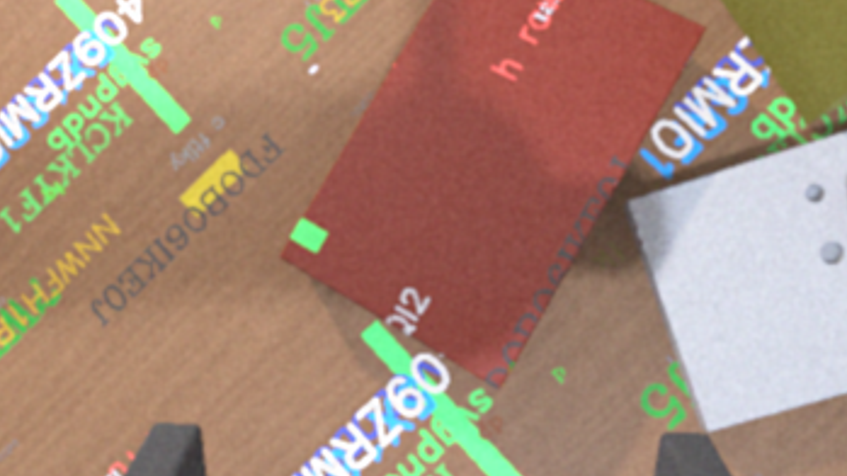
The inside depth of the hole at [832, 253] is 4 mm.
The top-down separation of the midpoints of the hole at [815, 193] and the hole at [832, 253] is 21 mm.
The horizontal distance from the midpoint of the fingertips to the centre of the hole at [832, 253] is 130 mm.
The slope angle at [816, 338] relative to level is 0 deg.
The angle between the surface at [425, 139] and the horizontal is 0 deg.
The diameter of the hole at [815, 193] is 6 mm.
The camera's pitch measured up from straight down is 12 deg.
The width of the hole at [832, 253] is 8 mm.
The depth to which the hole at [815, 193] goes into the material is 4 mm.
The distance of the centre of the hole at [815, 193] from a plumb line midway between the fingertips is 136 mm.
